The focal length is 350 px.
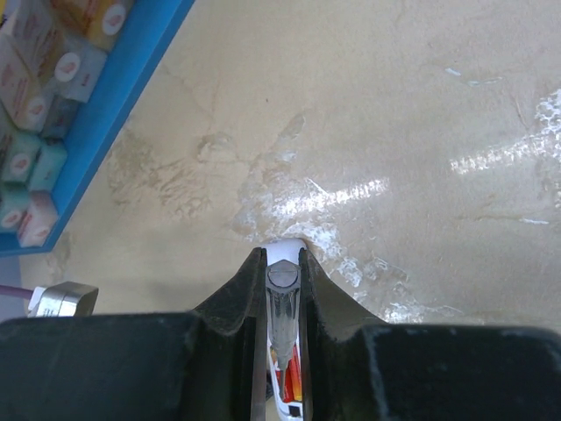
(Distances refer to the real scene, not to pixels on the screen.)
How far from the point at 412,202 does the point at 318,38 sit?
0.14 m

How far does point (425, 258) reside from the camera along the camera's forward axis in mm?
219

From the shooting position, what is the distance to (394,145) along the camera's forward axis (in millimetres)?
228

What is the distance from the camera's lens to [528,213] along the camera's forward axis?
188mm

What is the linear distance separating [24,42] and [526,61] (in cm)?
47.2

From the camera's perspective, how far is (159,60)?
35.6cm

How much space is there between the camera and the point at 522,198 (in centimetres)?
18.9

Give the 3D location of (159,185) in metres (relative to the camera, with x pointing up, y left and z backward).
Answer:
(0.032, 0.134, -0.362)

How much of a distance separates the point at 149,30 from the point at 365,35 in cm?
23.1

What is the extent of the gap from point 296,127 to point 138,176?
0.21 m

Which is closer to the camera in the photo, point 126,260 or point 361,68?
point 361,68

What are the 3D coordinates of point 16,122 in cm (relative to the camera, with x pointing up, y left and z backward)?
(10.9, 31.6, -39.6)

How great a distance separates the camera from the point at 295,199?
27.0 cm

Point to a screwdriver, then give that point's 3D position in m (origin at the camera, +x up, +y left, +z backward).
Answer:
[282,316], at (-0.039, 0.002, -0.133)

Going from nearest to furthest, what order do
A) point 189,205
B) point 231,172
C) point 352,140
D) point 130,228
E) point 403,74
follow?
point 403,74 < point 352,140 < point 231,172 < point 189,205 < point 130,228

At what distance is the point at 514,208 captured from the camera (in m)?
0.19

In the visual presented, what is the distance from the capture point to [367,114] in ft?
0.78

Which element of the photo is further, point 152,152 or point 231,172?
point 152,152
